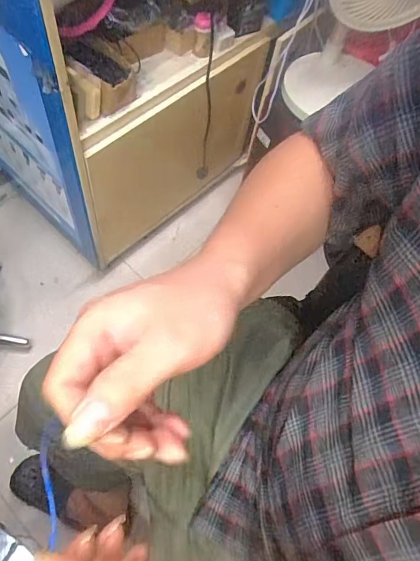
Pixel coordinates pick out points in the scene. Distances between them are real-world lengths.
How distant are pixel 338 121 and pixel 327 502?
30.3 cm

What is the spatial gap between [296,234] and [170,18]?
81.7 centimetres

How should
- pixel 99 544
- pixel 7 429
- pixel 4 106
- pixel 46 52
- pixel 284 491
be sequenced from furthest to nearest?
pixel 7 429 > pixel 4 106 > pixel 46 52 > pixel 284 491 > pixel 99 544

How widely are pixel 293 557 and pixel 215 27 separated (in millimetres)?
1002

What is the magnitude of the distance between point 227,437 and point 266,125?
3.037 feet

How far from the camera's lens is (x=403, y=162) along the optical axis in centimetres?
31.5

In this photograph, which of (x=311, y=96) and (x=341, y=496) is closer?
(x=341, y=496)

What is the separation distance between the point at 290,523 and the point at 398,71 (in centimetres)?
34.7

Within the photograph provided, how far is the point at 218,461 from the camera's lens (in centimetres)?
46.2

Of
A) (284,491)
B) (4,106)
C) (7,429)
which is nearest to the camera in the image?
(284,491)

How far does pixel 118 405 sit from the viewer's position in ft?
0.673

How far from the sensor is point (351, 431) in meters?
0.325

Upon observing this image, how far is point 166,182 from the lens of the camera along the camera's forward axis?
1183 mm

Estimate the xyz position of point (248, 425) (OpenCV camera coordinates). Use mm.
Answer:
(39, 157, 478)

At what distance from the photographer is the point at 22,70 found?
0.679 m

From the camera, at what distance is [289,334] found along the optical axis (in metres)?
0.524

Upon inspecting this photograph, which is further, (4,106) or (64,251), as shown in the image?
(64,251)

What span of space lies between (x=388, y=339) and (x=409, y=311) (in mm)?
26

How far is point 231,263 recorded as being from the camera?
11.05 inches

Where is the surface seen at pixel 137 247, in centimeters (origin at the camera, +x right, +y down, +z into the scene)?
(-22.6, -10.3, 127.9)

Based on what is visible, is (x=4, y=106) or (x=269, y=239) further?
(x=4, y=106)

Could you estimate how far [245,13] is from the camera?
0.995 metres

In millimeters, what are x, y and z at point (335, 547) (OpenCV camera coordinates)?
(86, 186, 319)
